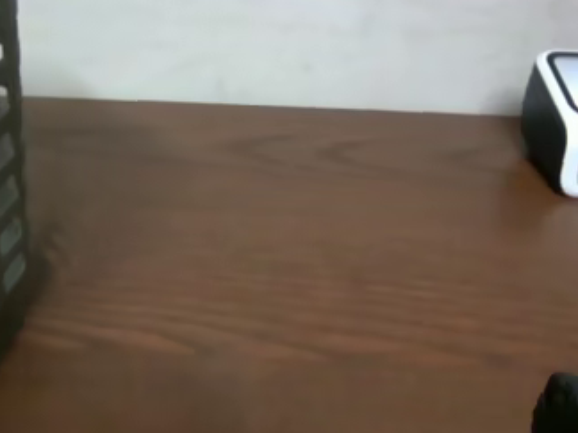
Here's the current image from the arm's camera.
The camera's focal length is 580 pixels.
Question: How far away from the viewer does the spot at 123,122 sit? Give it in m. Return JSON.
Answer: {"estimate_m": 0.557}

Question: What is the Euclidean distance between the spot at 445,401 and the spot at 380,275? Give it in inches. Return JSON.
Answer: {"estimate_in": 4.0}

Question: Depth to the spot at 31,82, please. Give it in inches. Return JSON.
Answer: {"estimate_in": 23.2}

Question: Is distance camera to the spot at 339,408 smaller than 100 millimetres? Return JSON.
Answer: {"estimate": false}

